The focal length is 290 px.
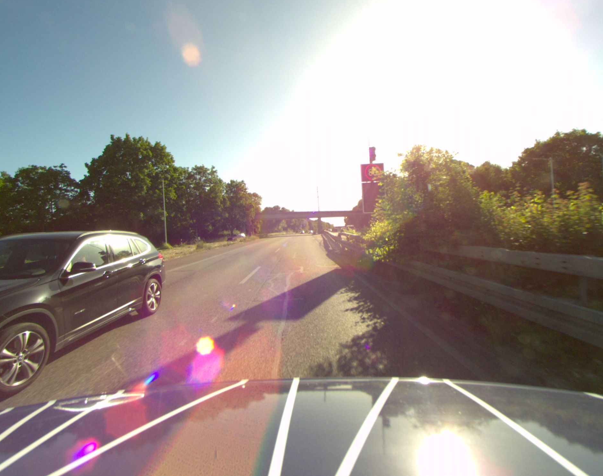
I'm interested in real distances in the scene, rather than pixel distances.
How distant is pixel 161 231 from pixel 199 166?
1398 cm

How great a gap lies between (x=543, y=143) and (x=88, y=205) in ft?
248

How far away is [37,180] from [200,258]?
3025 centimetres

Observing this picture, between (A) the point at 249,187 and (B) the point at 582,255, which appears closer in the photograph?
(B) the point at 582,255

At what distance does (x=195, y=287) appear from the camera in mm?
8878

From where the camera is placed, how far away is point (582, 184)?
178 feet

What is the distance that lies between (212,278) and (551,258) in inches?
371

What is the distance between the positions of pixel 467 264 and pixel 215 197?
168ft

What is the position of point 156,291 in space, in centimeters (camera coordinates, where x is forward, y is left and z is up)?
(576, 289, -105)

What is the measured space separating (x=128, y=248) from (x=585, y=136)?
68.4m

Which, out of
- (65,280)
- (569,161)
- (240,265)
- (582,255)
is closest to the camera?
(582,255)

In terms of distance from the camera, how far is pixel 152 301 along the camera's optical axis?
5.61 meters

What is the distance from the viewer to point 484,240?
505 centimetres

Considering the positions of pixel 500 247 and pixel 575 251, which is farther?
pixel 500 247

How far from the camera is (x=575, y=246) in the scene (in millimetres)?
3313

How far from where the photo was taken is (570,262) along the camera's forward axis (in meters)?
3.12

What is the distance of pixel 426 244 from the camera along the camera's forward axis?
5.82m

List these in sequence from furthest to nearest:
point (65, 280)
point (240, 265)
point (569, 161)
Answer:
point (569, 161) > point (240, 265) > point (65, 280)

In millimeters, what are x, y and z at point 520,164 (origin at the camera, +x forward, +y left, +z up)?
(59663, -44096, 14863)

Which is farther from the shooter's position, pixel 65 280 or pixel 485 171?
pixel 485 171

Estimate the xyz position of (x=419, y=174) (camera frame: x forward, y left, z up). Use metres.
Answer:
(6.62, -2.66, 1.43)

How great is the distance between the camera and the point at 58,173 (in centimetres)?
3423

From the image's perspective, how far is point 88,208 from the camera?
3689cm
